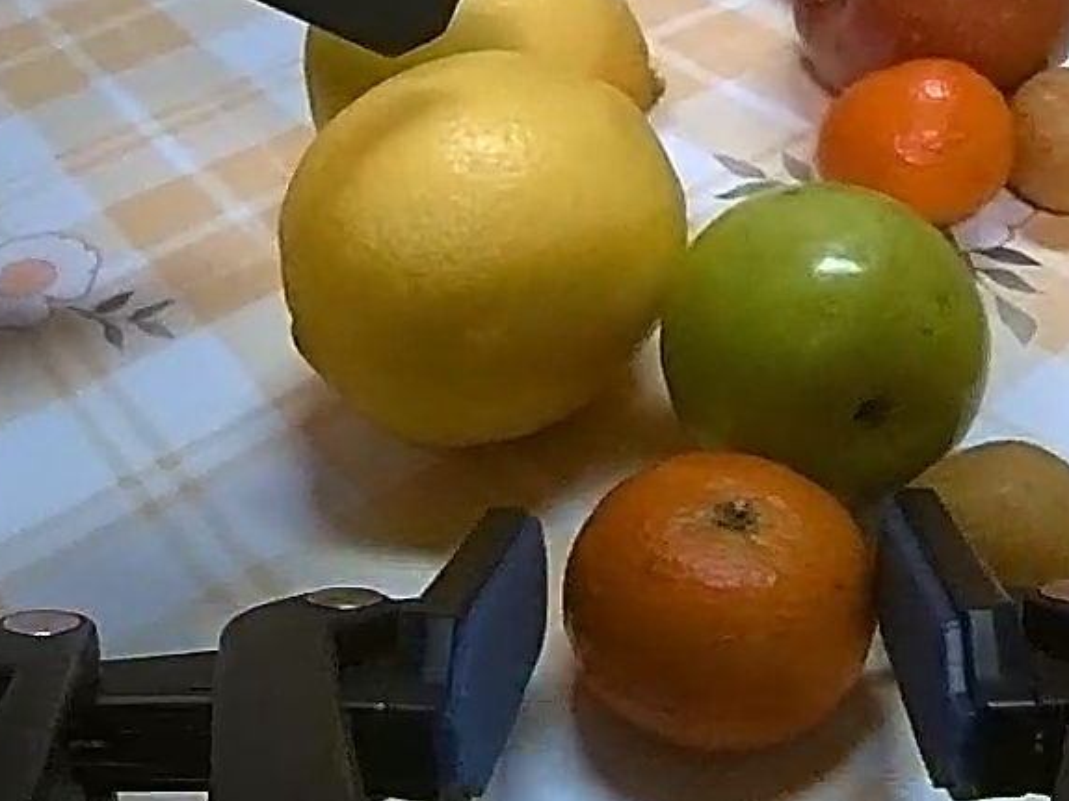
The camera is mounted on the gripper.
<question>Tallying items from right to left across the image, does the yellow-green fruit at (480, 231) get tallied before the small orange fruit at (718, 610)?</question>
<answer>No.</answer>
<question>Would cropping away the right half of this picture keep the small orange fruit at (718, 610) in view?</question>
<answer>No.</answer>
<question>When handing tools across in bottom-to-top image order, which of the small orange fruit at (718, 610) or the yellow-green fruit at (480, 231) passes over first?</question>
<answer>The small orange fruit.</answer>
